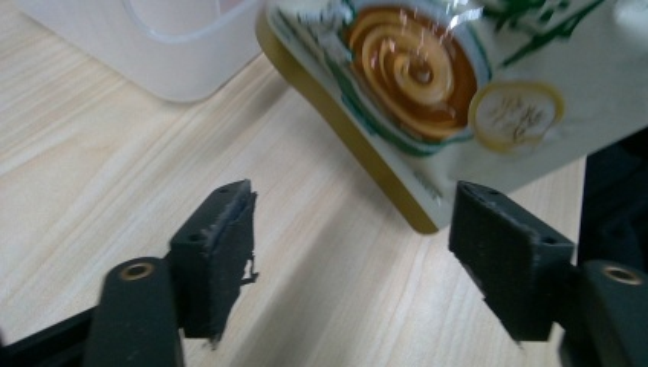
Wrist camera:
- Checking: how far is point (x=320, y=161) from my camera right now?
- 7.2 inches, roughly.
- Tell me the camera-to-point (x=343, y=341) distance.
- Around 5.6 inches.
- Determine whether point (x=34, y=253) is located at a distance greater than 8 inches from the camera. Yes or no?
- no
